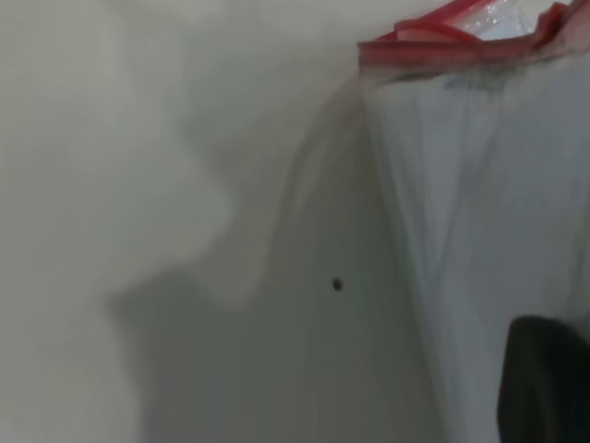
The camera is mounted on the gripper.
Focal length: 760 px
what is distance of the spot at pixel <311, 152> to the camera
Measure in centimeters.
Its depth is about 29.3 cm.
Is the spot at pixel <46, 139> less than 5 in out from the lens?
No.
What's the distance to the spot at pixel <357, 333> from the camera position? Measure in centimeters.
About 27.2 cm.
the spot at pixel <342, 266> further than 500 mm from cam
No.
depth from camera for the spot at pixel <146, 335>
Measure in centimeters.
It's 24.2 cm away.
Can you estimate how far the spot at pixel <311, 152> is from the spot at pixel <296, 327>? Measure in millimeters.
I get 69 mm.
